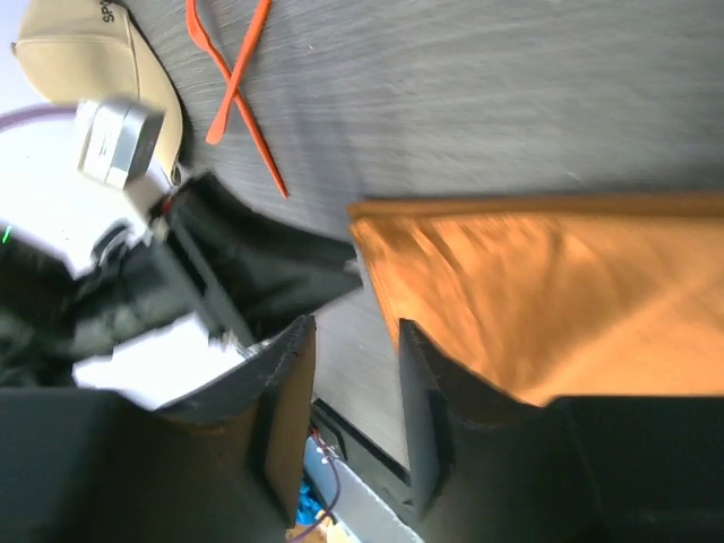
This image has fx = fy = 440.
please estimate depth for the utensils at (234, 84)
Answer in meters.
Maybe 0.339 meters.

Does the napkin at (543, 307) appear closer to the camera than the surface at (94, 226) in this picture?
Yes

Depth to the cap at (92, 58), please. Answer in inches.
The cap at (92, 58) sits about 18.6 inches away.

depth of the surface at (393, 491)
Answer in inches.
Estimated at 22.8 inches.

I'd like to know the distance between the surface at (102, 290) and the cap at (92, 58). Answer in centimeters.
Somewhere around 34.0 centimeters.

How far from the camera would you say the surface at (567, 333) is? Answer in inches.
8.4 inches.

